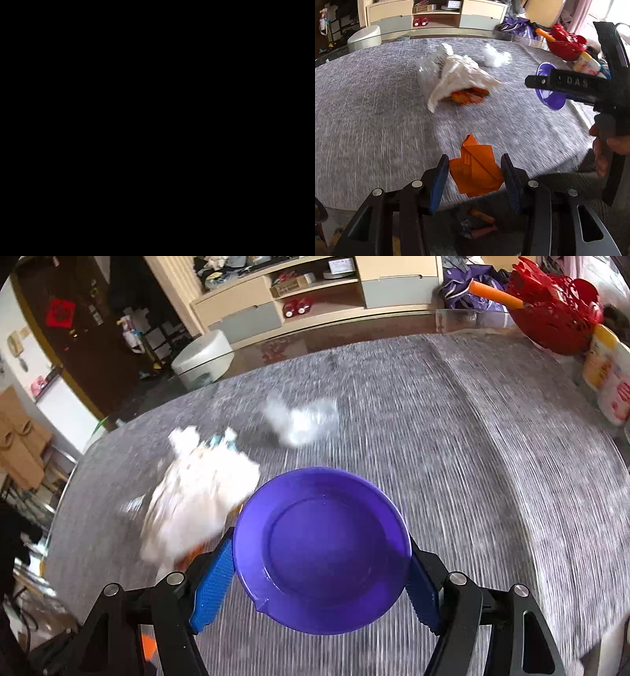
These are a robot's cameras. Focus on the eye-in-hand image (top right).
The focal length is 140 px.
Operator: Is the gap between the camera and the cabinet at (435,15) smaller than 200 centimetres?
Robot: Yes.
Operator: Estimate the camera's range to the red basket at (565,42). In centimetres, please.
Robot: About 37.5 centimetres.
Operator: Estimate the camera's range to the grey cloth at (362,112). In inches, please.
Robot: About 6.4 inches.
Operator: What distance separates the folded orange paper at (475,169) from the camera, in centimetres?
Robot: About 10.2 centimetres.
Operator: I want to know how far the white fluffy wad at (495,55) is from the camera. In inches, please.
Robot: About 10.1 inches.
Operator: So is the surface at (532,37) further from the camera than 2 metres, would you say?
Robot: No.
